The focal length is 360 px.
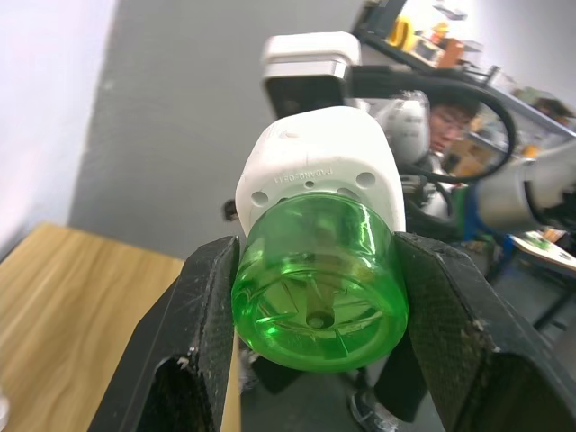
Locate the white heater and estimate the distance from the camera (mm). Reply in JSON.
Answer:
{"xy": [315, 175], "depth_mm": 105}

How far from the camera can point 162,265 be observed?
0.519 m

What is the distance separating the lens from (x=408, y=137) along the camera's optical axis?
0.780ft

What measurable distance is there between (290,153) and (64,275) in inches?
17.01

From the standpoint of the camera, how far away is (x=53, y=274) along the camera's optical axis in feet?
1.391

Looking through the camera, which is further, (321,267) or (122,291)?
(122,291)

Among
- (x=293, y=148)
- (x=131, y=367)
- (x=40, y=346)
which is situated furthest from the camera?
(x=40, y=346)

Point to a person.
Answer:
(450,118)

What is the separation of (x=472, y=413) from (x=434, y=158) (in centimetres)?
24.1

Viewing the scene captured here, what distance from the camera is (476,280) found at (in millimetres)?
68

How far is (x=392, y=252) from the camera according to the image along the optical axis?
0.301 ft

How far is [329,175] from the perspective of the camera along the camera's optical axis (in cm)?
10.4

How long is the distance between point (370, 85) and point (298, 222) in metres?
0.121

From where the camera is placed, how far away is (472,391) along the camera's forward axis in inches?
2.45

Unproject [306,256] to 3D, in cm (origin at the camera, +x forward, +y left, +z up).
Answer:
(8.1, -0.4, -0.9)

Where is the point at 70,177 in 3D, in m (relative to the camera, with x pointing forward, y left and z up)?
(0.630, 0.391, 0.069)

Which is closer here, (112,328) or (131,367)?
(131,367)

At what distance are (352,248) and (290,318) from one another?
24 millimetres

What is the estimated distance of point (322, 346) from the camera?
93 mm
